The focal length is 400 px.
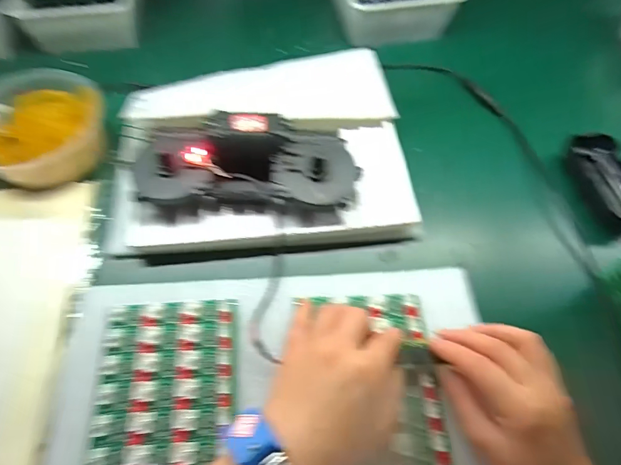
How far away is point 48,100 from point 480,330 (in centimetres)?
48.3

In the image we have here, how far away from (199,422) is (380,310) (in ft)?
0.561

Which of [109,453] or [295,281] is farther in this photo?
[295,281]

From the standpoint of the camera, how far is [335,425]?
0.244 metres

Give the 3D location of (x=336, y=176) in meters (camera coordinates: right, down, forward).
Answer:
(0.024, -0.053, 0.381)

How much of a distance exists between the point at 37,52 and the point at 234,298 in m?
0.467

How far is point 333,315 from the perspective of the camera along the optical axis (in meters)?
0.296

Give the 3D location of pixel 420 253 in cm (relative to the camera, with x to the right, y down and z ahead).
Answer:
(10.6, 2.0, 39.5)

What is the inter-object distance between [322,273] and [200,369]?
0.136 metres

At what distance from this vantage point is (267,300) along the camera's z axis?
0.346 m

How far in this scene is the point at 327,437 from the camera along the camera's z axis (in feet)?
0.786

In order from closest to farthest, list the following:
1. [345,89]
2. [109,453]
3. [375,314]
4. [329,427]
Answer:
[329,427] < [109,453] < [375,314] < [345,89]

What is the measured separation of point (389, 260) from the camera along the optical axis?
0.388 metres

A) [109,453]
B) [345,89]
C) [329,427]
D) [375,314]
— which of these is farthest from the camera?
[345,89]

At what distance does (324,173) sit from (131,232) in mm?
192

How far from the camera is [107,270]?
36.9cm

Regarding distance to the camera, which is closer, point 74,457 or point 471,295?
point 74,457

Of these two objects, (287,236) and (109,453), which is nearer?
(109,453)

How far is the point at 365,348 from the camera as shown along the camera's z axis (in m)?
0.281

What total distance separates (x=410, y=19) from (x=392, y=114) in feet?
0.625

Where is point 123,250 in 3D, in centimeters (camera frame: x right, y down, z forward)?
(-17.7, 1.7, 36.2)

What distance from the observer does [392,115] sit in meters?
0.447

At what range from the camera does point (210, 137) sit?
1.253 feet
